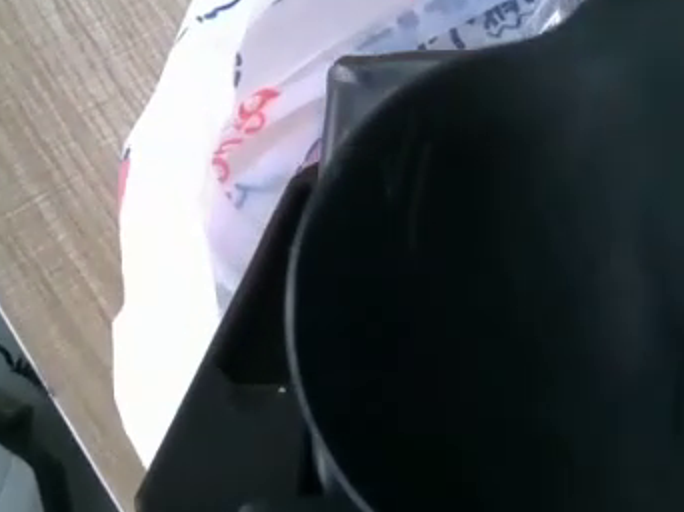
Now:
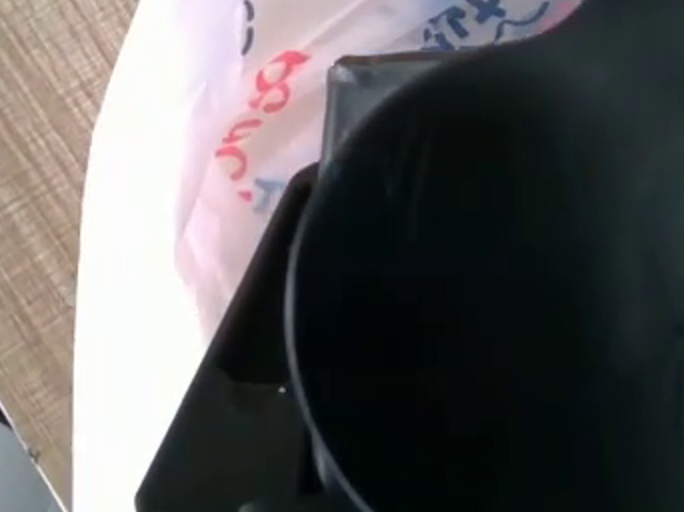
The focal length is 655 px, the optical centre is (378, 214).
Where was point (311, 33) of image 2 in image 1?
[281, 75]
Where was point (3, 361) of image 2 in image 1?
[28, 318]
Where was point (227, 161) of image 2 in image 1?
[215, 168]
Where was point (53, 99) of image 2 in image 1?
[73, 115]
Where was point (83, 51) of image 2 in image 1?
[98, 78]
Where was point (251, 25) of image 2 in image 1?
[239, 68]
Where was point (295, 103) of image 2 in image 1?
[269, 126]
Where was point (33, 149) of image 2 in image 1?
[56, 153]
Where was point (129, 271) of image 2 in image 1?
[163, 234]
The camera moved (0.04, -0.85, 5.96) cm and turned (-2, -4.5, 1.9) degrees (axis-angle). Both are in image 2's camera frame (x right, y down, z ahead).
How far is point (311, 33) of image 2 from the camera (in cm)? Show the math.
Same point in image 1: (281, 75)
Lens distortion: small
With the camera's turn undone = (281, 75) rotated by (2, 4.5, -1.9) degrees = (328, 55)
Disparity in y = 55 − 33 = 22 px
Pixels from centre = 55 − 214 = -159 px
Depth = (focal length × move down − pixels from centre × move ahead) ÷ disparity = (655 × (-0.85) − (-159) × 5.96) ÷ 22 = (-556.75 − (-947.64)) ÷ 22 = 390.89 ÷ 22 = 17.8 cm
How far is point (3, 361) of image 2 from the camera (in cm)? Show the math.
Same point in image 1: (28, 318)
Lens distortion: small
With the camera's turn undone = (28, 318) rotated by (2, 4.5, -1.9) degrees = (96, 301)
Disparity in x = 96 − 3 = 93 px
Pixels from centre = 96 − 378 = -282 px
Depth = (focal length × move right − pixels from centre × move ahead) ÷ disparity = (655 × 0.04 − (-282) × 5.96) ÷ 93 = (26.2 − (-1680.72)) ÷ 93 = 1706.92 ÷ 93 = 18.4 cm
